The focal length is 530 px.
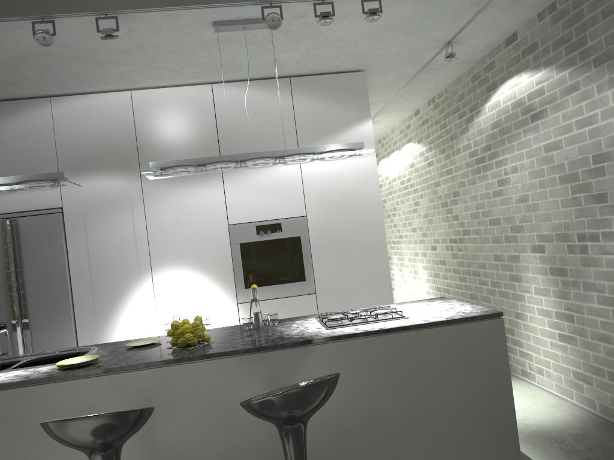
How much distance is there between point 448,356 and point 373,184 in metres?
2.23

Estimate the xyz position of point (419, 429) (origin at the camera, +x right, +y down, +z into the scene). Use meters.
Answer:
(0.61, 1.08, 2.89)

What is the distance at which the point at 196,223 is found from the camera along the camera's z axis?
466 centimetres

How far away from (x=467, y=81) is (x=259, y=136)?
220 cm

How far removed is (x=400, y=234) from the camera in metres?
8.15

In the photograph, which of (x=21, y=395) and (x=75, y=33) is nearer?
(x=21, y=395)

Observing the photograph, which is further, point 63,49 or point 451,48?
point 451,48

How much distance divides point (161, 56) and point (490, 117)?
295 cm

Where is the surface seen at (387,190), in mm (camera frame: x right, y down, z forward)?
(1303, -634, 8590)

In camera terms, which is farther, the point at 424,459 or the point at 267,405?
the point at 424,459

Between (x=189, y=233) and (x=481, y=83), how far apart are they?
3048 mm

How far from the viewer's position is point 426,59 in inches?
189

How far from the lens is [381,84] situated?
544cm

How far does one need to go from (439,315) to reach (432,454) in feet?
2.50

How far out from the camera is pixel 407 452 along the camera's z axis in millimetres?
2880

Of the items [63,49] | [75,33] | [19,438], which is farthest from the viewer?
[63,49]

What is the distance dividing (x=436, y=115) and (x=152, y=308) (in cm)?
384

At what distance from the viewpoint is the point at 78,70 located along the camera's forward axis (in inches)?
160

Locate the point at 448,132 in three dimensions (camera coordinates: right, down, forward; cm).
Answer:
(157, -108, 592)

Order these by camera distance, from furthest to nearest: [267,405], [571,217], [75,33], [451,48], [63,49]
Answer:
1. [451,48]
2. [571,217]
3. [63,49]
4. [75,33]
5. [267,405]

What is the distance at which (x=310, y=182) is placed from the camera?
4786mm

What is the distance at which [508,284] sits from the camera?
4.96 metres

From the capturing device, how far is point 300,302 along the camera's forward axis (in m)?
4.74
